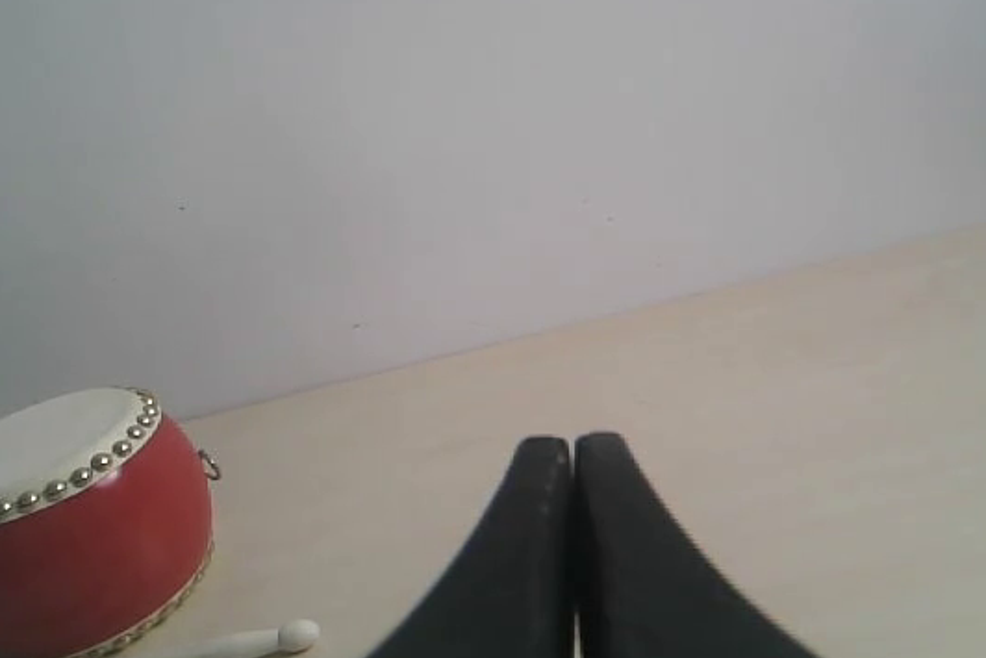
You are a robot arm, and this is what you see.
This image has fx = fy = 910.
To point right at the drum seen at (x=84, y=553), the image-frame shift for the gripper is down.
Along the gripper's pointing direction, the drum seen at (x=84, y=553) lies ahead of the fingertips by 10.6 inches.
